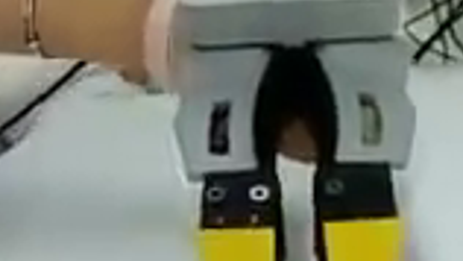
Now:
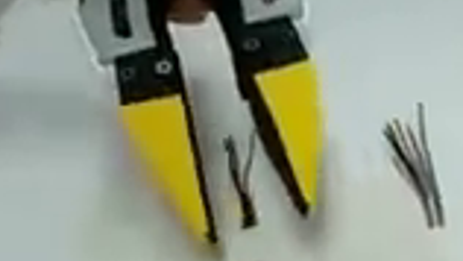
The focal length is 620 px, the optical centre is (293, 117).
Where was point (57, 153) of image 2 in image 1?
out of view
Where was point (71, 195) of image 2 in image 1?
out of view
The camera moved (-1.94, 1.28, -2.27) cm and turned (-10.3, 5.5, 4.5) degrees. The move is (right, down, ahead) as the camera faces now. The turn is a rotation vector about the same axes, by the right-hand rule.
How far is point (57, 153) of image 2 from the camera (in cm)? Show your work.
In image 1: out of view, so can't triangulate
Depth ≈ 28.6 cm
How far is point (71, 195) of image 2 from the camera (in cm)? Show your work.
In image 1: out of view, so can't triangulate
Depth ≈ 24.8 cm
